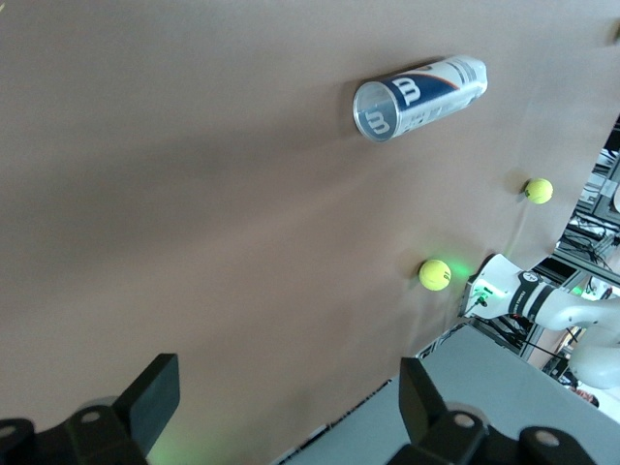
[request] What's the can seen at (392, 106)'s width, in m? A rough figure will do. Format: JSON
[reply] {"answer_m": 0.07}
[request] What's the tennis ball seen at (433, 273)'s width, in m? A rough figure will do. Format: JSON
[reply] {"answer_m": 0.07}
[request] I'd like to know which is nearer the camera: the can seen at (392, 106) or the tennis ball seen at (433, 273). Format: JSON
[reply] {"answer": "can"}
